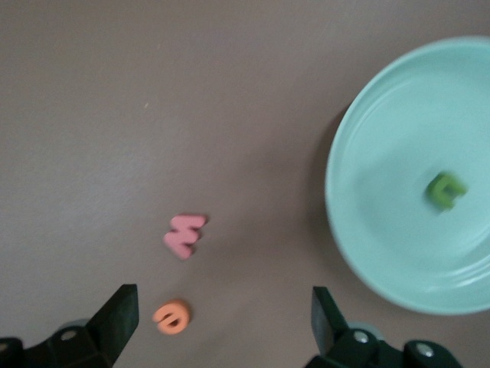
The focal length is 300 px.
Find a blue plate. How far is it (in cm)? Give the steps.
Location: (416, 126)
Edge pixels: (407, 54), (407, 307)
Apparent size = 307 - 54 = 253 px
Actual size ~ 18.4 cm
Distance from the camera = focal length * actual size / apparent size = 300 * 18.4 / 253 = 21.8 cm
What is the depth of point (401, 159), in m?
0.231
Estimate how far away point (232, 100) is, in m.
0.229
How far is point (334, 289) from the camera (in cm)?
24.3
